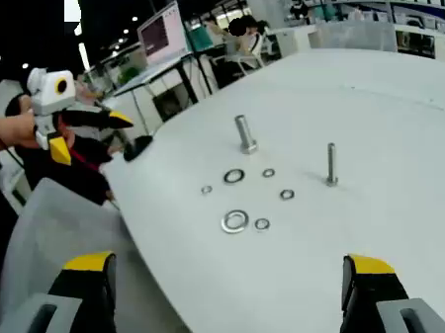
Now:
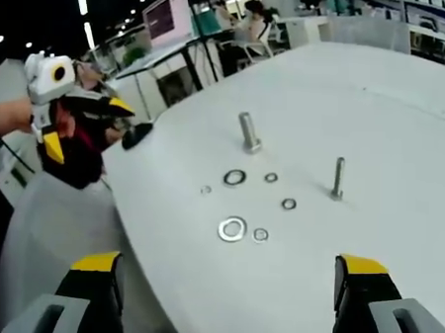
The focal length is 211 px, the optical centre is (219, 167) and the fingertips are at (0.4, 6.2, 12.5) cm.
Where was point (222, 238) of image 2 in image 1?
[225, 230]
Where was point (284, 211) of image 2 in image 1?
[283, 201]
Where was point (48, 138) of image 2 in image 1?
[55, 142]
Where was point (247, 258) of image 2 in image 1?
[250, 247]
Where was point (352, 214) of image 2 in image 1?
[348, 199]
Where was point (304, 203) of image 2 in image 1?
[301, 192]
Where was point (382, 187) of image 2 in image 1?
[376, 170]
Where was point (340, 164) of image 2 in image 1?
[332, 149]
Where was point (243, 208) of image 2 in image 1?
[244, 202]
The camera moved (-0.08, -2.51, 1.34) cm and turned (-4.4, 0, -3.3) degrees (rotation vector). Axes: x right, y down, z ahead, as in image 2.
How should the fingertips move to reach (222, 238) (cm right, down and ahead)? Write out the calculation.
Same point in image 1: (225, 230)
Lens distortion: small
Corrected for the turn = (225, 230) rotated by (4.4, 0, 3.3) degrees = (222, 213)
Shift in y = 213 - 238 = -25 px
Pixels from centre = 213 - 167 = 46 px
Depth = (focal length * move down - pixels from centre * move ahead) / shift = (211 * (-2.51) - 46 * 1.34) / (-25) = (-529.61 - 61.64) / (-25) = -591.25 / (-25) = 23.6 cm
Right of the camera ~ 0.4 cm
Down from the camera ~ 8.3 cm
From the fingertips = (right, down, depth) - fingertips = (0.4, 8.3, 23.6) - (0.4, 6.2, 12.5) = (0.0, 2.1, 11.1) cm
Between the fingers? no
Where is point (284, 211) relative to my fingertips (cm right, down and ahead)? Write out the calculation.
Same point in image 1: (283, 201)
Lens distortion: small
Corrected for the turn = (283, 201) rotated by (4.4, 0, 3.3) degrees = (281, 188)
Shift in y = 188 - 211 = -23 px
Pixels from centre = 188 - 167 = 21 px
Depth = (focal length * move down - pixels from centre * move ahead) / shift = (211 * (-2.51) - 21 * 1.34) / (-23) = (-529.61 - 28.14) / (-23) = -557.75 / (-23) = 24.2 cm
Right of the camera ~ 7.9 cm
Down from the camera ~ 5.4 cm
From the fingertips = (right, down, depth) - fingertips = (7.9, 5.4, 24.2) - (0.4, 6.2, 12.5) = (7.5, -0.8, 11.7) cm
Between the fingers? no
